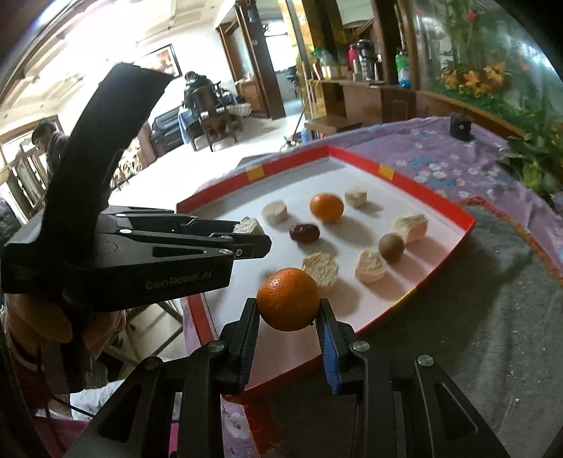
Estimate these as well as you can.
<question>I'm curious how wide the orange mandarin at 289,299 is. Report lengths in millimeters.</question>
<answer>33 millimeters</answer>
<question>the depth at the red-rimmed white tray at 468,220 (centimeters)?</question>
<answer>16.1 centimeters</answer>
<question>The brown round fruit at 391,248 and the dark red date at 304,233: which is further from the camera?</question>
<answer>the dark red date</answer>
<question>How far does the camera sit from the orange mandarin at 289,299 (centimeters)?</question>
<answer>10.1 centimeters</answer>
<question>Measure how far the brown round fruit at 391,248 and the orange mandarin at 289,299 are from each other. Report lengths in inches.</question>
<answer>4.3 inches</answer>
